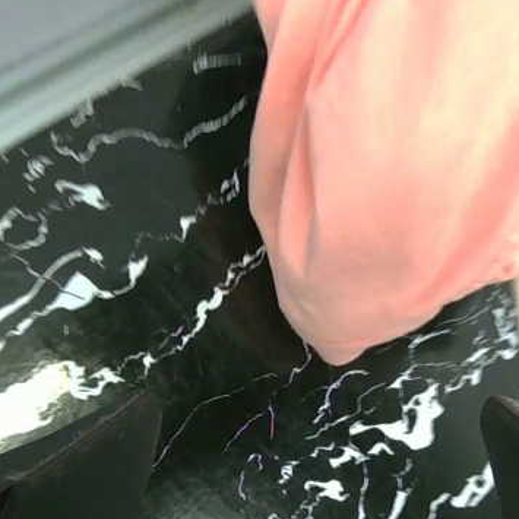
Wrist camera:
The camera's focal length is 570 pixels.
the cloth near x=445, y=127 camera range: 0.173 m
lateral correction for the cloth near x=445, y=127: right
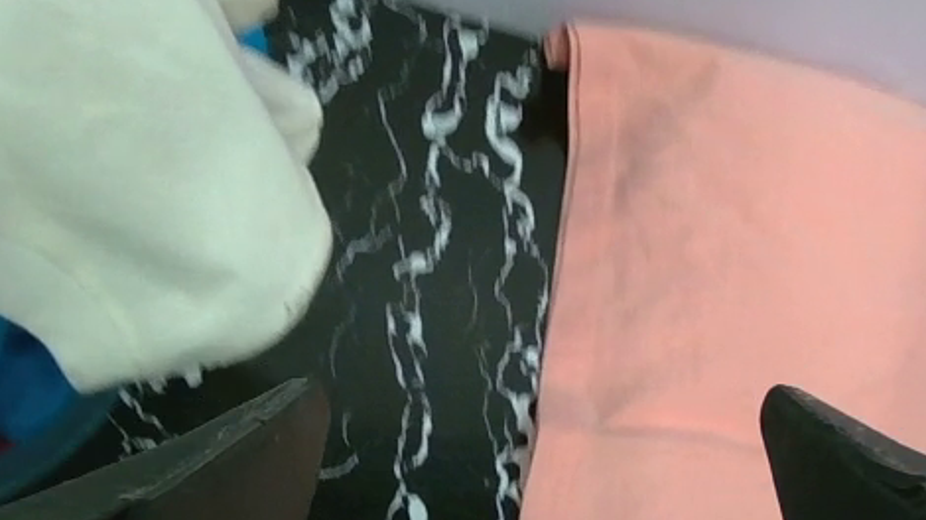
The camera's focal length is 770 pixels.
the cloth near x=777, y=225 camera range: 0.495 m
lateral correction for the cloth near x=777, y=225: right
